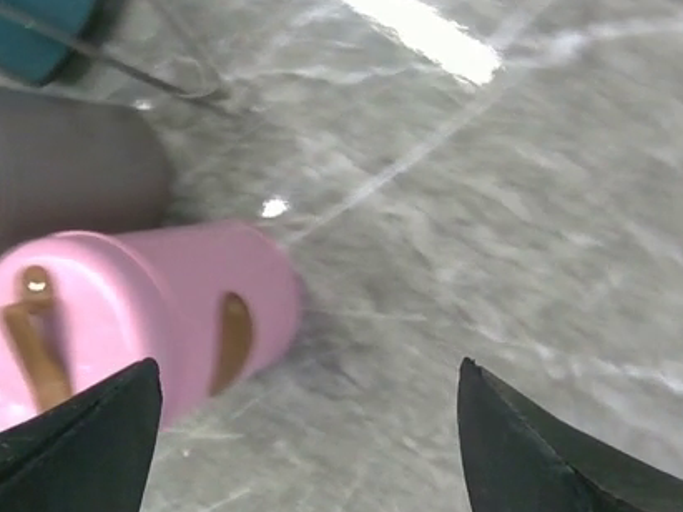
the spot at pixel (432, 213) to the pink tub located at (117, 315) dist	19 cm
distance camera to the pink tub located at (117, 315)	27 cm
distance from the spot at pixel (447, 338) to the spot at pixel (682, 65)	19 cm
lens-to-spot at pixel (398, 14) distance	38 cm
